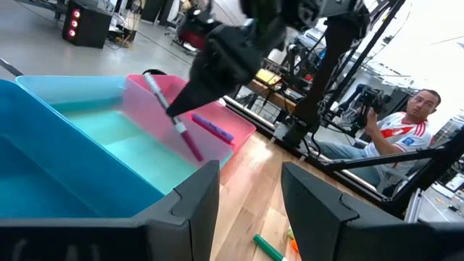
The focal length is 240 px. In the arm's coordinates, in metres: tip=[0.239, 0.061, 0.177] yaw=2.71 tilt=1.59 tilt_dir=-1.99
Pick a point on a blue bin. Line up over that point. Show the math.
Blue bin: at (65, 180)
Where the gripper would land: below the image
Gap right in the image: about -0.138 m
Gap up in the image: about 0.130 m
Image right, in the arm's axes = (cos(yaw), sin(yaw)) = (cos(2.71), sin(2.71)) = (-0.908, 0.418)
Image up, in the arm's axes = (-sin(yaw), cos(yaw)) = (-0.418, -0.908)
Move = gap right * image right + gap up * image up = -0.138 * (-0.908, 0.418) + 0.130 * (-0.418, -0.908) = (0.071, -0.176) m
New position = tip + move = (0.239, 0.061) + (0.071, -0.176) = (0.310, -0.115) m
Distance to move = sqrt(0.071^2 + (-0.176)^2) = 0.190 m
Lined up to begin with (within 0.02 m)? 0.190 >= 0.02, so no
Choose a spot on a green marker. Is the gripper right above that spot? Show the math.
Green marker: at (270, 250)
Where the gripper would land: below the image
Gap right in the image: about 0.128 m
Gap up in the image: about 0.155 m
Image right, in the arm's axes = (cos(yaw), sin(yaw)) = (cos(2.71), sin(2.71)) = (-0.908, 0.418)
Image up, in the arm's axes = (-sin(yaw), cos(yaw)) = (-0.418, -0.908)
Move = gap right * image right + gap up * image up = 0.128 * (-0.908, 0.418) + 0.155 * (-0.418, -0.908) = (-0.181, -0.087) m
New position = tip + move = (0.239, 0.061) + (-0.181, -0.087) = (0.058, -0.026) m
Distance to move = sqrt((-0.181)^2 + (-0.087)^2) = 0.201 m
Lined up (within 0.02 m)? 0.201 >= 0.02, so no
